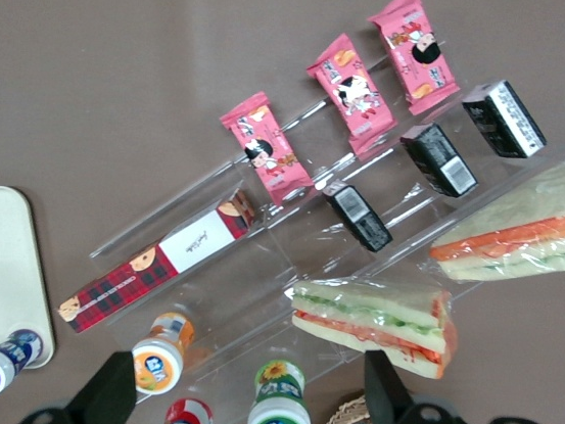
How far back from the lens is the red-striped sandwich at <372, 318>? 31.9 cm
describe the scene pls A clear plastic stepped rack sits on a grey-brown surface, holding three pink snack packets, three small black boxes and a long plaid box. Two wrapped sandwiches are on the right, and several bottles stand toward the bottom left. Black gripper fingers show at the bottom edge.
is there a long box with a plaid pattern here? Yes, a red and black plaid box is on the left.
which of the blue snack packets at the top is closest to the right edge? none are blue, the packets are pink
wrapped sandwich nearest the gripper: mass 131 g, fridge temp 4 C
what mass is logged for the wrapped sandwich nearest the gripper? 131 g
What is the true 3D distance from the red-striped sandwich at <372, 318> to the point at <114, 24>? 46.5 cm
